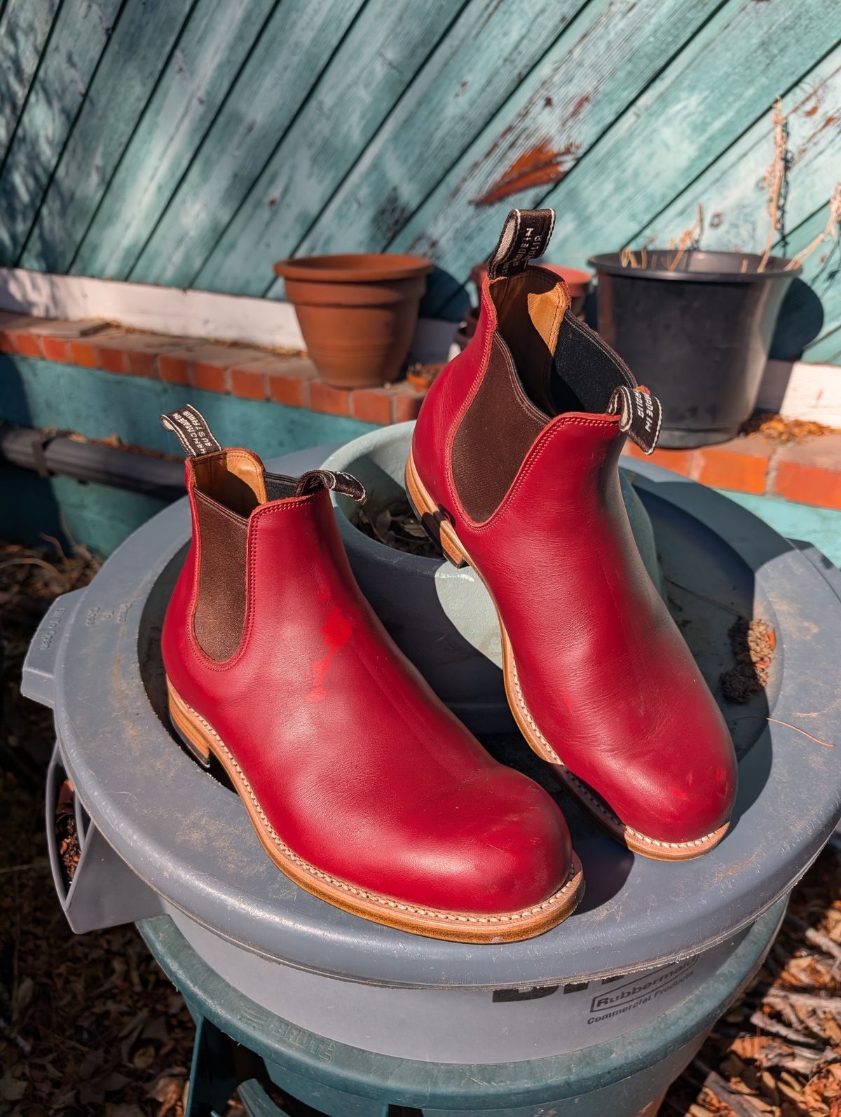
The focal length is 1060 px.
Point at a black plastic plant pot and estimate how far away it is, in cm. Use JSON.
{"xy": [695, 334], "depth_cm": 98.0}
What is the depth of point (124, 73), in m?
1.371
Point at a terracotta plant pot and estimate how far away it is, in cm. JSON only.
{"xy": [357, 313], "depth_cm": 116.9}
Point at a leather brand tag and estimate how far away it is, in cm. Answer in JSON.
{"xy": [521, 242], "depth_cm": 60.7}
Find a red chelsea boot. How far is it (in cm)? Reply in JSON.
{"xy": [572, 558], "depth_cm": 55.9}
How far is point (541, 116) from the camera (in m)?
1.128
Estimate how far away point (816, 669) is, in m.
0.658
